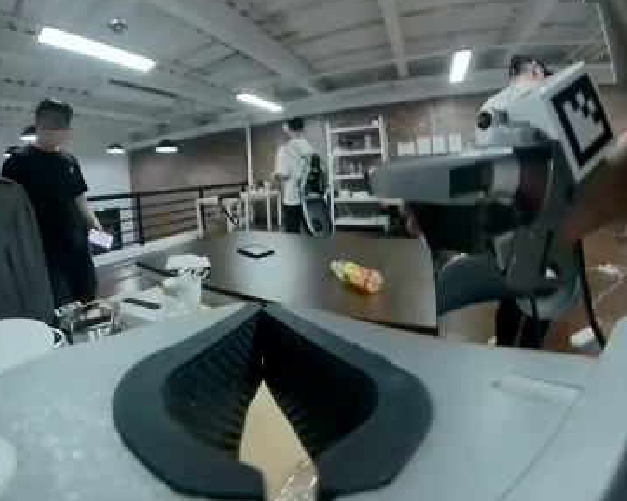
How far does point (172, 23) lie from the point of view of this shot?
1.92 metres.
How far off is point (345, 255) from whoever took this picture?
1.20 metres.
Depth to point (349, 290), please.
0.89 metres.
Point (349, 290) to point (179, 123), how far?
5.08 metres.
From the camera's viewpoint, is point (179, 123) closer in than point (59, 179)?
Nope.
